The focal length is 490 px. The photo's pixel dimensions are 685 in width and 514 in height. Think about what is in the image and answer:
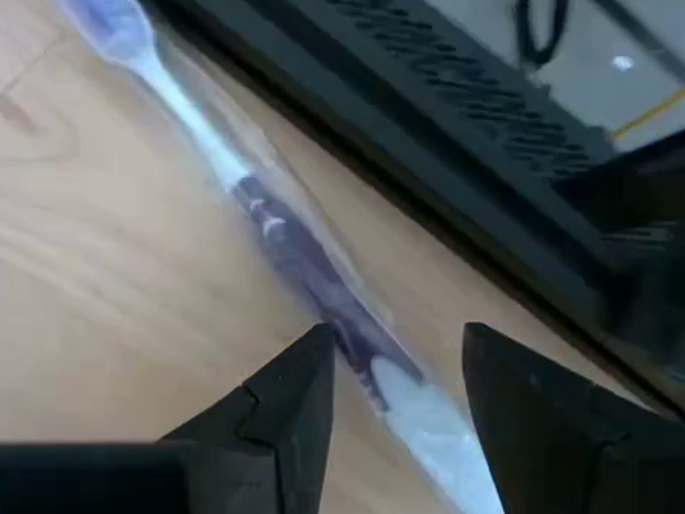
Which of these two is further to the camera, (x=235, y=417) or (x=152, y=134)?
(x=152, y=134)

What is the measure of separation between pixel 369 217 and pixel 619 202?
0.07 meters

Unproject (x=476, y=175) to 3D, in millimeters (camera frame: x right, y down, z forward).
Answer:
(31, -19, 113)

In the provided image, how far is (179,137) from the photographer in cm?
11.3

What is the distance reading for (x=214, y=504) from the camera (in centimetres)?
3.9

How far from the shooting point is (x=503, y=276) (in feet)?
0.41

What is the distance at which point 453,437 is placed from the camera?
116mm

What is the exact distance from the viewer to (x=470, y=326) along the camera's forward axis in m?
0.10

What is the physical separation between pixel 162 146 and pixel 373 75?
0.165 feet

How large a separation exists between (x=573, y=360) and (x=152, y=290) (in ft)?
0.35

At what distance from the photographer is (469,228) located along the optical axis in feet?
0.37

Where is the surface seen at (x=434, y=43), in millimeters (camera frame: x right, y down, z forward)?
(24, -56, 127)

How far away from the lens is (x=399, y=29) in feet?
0.40

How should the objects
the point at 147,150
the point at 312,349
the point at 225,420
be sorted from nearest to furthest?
the point at 225,420, the point at 312,349, the point at 147,150

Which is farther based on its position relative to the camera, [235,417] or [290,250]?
[290,250]

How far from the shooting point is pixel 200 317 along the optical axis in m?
0.11

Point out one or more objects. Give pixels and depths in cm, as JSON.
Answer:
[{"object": "wrapped toothbrush", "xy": [294, 257], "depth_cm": 11.5}, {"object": "black frame rail", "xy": [470, 120], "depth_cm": 11.9}]

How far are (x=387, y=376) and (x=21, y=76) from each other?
0.345 ft
